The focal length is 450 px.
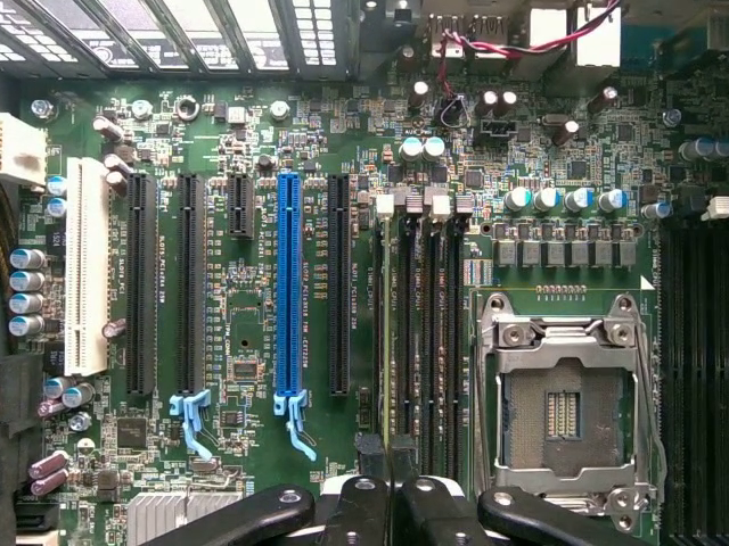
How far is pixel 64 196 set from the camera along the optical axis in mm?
184

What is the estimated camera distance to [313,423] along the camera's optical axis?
192 millimetres

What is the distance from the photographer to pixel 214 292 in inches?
7.55

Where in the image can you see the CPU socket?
[564,408]

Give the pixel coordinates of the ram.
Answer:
(386, 341)

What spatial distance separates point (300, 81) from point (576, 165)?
12.7 cm

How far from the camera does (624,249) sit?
0.191 meters

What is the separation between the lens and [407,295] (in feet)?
0.630

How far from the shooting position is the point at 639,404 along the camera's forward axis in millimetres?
193

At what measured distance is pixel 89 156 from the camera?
0.625ft

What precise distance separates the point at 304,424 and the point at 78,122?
0.163 metres

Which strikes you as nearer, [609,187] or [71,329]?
[71,329]

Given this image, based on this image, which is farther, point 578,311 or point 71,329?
point 578,311

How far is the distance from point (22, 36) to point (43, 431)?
0.155 m

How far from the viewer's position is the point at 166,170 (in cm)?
19.2

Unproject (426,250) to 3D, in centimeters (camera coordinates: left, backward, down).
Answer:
(-2.7, -19.1, -1.2)

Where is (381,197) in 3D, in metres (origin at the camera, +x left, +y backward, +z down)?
(-0.007, -0.176, -0.032)

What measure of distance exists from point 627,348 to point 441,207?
102 millimetres
